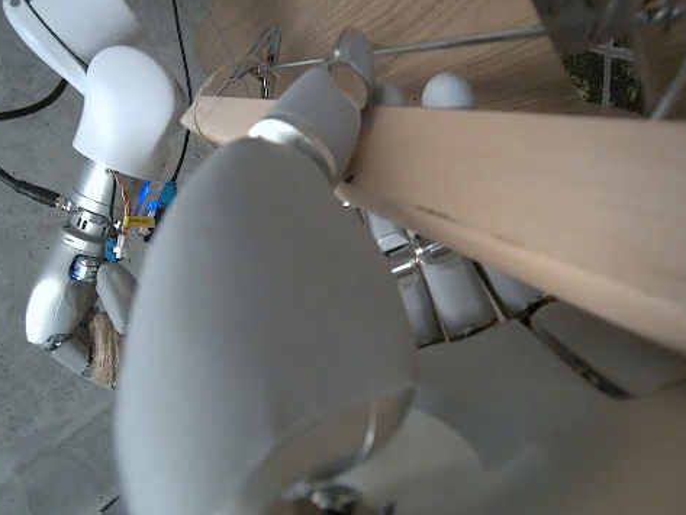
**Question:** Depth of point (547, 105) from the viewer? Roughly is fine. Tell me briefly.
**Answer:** Point (547, 105) has a depth from the camera of 24cm.

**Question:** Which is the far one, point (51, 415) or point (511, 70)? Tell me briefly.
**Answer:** Ranking point (51, 415) and point (511, 70) by depth, the farther comes out as point (51, 415).

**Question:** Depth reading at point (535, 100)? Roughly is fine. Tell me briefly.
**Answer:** The camera is separated from point (535, 100) by 25cm.

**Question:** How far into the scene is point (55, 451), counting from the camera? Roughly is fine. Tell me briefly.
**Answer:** Point (55, 451) is at a depth of 80cm.

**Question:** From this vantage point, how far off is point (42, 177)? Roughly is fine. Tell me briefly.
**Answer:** From the viewpoint of this photo, point (42, 177) is 73cm away.

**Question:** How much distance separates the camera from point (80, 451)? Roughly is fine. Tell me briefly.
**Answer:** The distance between the lens and point (80, 451) is 82cm.

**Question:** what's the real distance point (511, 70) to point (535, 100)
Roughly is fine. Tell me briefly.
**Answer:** As the crow flies, point (511, 70) to point (535, 100) is 3cm.

